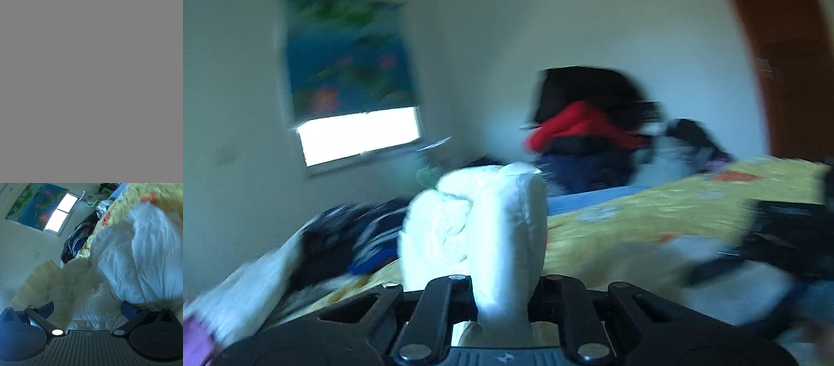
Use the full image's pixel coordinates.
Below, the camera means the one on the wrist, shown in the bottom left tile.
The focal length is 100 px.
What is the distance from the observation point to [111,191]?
1.643m

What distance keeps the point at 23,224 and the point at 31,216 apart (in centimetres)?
23.8

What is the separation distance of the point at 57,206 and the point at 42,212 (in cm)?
36.8

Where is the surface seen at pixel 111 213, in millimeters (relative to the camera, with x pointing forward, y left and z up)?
(473, -102, 312)

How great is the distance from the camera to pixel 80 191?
6.405ft

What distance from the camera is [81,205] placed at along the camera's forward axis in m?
2.027

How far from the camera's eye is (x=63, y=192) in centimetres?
185.0

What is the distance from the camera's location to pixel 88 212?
2100 mm

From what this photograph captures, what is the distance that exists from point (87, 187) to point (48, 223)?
1.362 metres

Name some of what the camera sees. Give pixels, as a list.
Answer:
- bright blown-out rectangular window (60, 214)

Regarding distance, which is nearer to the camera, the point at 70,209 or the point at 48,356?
the point at 48,356

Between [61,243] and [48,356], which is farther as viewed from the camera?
[61,243]

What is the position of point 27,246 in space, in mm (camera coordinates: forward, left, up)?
(1867, 1330, 606)

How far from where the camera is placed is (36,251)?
1950mm

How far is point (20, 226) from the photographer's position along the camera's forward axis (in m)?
1.735

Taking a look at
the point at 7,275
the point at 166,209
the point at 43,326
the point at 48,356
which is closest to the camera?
the point at 48,356

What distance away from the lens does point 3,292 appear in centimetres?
178.8

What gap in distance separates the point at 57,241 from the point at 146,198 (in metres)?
2.082
